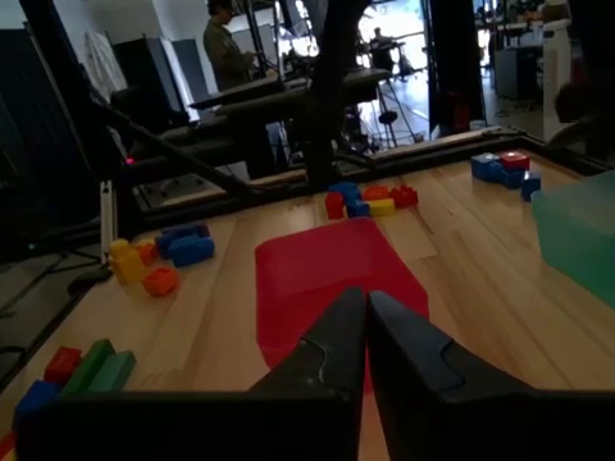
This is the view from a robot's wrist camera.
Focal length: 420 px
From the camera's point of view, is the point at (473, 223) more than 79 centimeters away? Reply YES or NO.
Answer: NO.
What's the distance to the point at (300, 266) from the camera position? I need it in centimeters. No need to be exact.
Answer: 45 centimeters.
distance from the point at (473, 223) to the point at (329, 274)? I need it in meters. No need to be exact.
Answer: 0.20 meters.
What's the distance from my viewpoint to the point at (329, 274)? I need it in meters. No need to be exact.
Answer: 0.46 meters.
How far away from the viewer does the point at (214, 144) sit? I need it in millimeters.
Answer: 1109 millimeters.
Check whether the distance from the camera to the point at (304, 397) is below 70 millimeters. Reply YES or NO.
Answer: YES.
